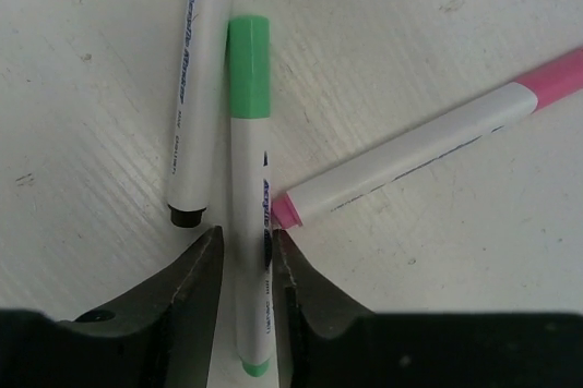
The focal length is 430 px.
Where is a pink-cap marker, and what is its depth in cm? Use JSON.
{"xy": [384, 164], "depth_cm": 14.3}
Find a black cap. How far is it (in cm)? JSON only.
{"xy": [182, 218], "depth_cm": 13.9}
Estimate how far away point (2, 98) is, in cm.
13.1
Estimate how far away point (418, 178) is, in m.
0.150
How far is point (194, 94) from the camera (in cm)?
12.8
